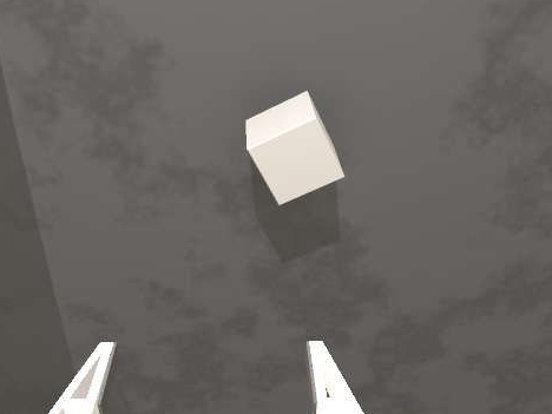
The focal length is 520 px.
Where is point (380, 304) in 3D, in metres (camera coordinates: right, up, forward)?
(0.086, -0.081, 0.443)

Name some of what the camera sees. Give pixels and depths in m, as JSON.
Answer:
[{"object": "cube", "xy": [293, 149], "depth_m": 0.311}]

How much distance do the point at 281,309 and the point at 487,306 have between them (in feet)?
0.57

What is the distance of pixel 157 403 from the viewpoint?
1.624ft

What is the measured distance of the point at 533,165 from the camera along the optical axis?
38.0 cm

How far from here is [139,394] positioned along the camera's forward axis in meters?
0.49

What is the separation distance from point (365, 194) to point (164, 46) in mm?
175

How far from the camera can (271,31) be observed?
317 millimetres

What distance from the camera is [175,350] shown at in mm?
459

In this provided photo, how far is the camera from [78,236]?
389mm

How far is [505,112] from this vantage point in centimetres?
35.7

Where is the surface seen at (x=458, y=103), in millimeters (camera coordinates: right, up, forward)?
(121, 69, 351)

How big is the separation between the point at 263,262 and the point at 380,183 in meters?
0.11

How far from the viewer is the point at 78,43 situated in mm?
313
